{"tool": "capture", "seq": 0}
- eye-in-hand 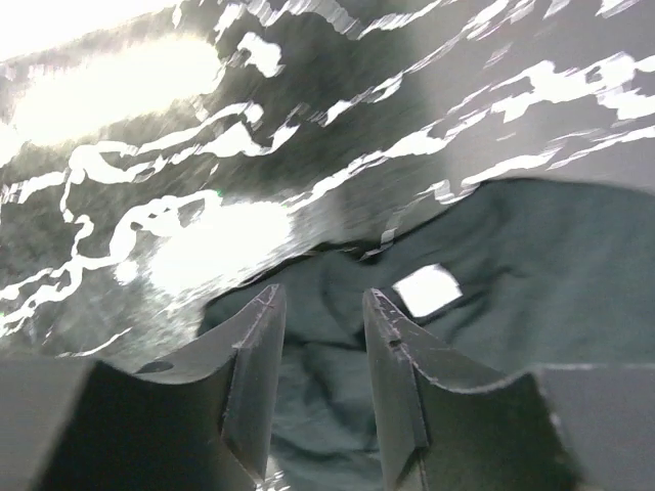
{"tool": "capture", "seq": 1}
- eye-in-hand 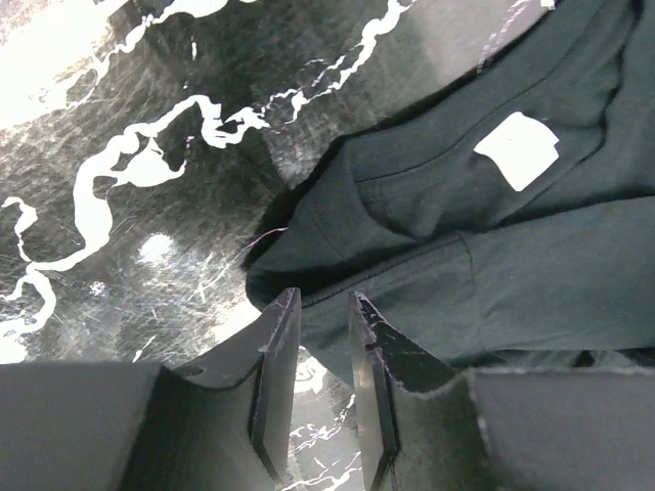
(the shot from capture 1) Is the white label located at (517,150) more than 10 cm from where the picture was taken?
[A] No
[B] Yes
B
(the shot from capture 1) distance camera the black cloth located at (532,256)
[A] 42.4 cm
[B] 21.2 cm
B
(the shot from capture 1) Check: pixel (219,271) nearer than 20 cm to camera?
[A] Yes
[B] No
A
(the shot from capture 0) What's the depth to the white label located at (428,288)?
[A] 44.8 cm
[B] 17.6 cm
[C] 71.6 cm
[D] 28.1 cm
D
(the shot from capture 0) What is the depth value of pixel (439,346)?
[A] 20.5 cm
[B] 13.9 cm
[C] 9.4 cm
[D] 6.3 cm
C
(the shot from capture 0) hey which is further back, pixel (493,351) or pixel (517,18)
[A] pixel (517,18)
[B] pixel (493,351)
B
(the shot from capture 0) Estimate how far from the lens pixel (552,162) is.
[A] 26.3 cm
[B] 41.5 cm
A
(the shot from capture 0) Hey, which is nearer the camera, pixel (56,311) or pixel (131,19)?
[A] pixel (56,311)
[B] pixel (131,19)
B
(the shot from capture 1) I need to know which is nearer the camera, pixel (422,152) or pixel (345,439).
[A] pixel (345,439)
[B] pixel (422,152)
B
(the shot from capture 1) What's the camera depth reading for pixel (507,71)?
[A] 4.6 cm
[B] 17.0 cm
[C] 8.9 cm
B
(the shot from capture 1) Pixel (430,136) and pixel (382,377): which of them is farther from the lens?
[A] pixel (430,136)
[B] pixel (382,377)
A
